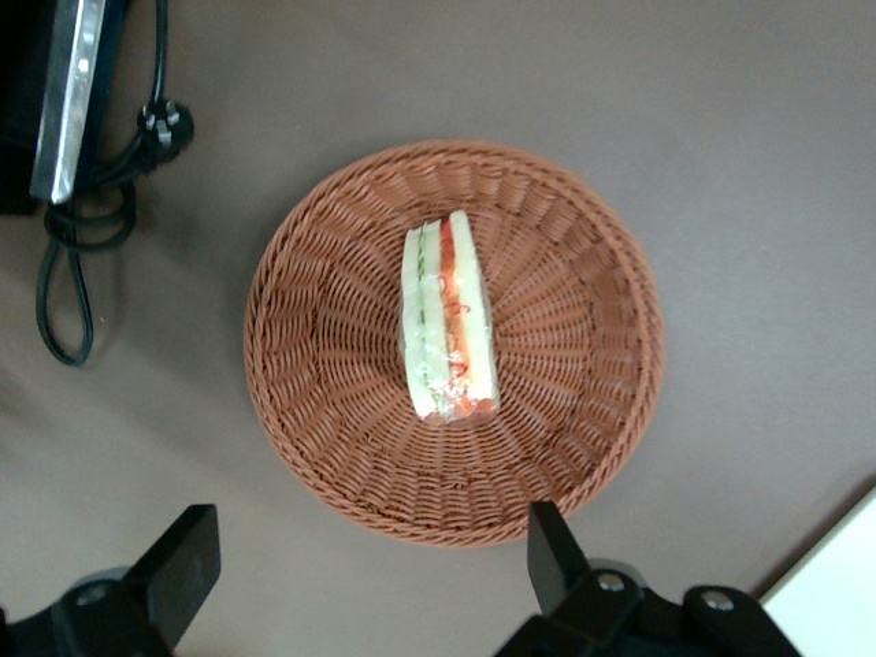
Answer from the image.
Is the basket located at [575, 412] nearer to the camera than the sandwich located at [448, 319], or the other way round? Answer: the sandwich
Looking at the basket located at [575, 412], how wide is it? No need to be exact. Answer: 0.29 m
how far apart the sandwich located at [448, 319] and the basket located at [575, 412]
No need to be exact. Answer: 0.15 m
